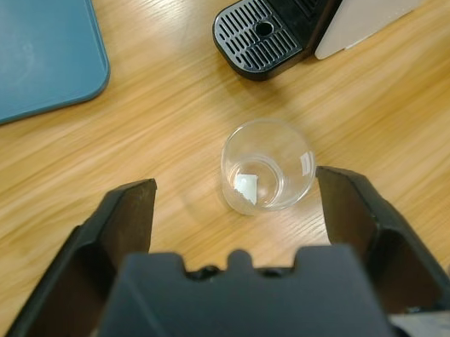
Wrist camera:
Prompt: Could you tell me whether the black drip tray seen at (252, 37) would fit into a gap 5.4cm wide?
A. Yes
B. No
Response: B

